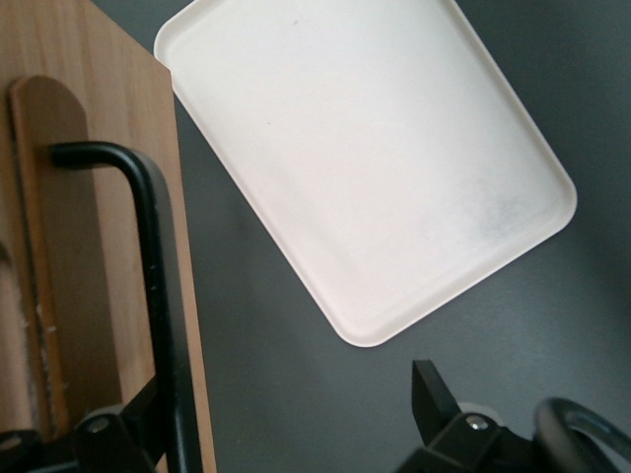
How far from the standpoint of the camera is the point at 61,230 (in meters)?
0.121

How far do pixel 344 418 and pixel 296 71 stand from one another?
1.176 feet

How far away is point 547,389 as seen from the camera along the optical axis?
383 millimetres

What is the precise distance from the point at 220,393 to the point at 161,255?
339 mm

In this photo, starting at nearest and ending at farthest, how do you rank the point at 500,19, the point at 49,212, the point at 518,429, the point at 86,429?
the point at 86,429, the point at 49,212, the point at 500,19, the point at 518,429

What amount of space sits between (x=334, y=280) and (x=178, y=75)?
25.8cm

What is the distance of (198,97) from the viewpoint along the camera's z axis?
378 millimetres

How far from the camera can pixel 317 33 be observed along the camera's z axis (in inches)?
14.49

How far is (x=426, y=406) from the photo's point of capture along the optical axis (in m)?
0.116

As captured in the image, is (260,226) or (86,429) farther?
(260,226)

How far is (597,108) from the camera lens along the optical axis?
0.358 m

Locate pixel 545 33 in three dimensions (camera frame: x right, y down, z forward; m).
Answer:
(0.213, -0.193, 0.356)

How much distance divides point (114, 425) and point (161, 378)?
0.68 inches

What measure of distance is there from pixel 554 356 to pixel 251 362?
1.014 feet

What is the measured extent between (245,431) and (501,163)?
382mm

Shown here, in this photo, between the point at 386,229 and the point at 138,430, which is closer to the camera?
the point at 138,430

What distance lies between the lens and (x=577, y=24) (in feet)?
1.159

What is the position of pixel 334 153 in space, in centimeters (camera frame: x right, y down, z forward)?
(1.4, -8.3, 37.6)

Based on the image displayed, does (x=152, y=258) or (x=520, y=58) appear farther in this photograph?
(x=520, y=58)

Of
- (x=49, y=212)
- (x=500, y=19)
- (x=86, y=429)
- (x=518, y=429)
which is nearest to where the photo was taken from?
(x=86, y=429)

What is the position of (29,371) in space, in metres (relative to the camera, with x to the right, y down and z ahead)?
(-0.082, 0.038, 0.106)

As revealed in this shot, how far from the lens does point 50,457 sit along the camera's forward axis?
9.5 centimetres

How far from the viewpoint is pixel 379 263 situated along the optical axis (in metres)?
0.382
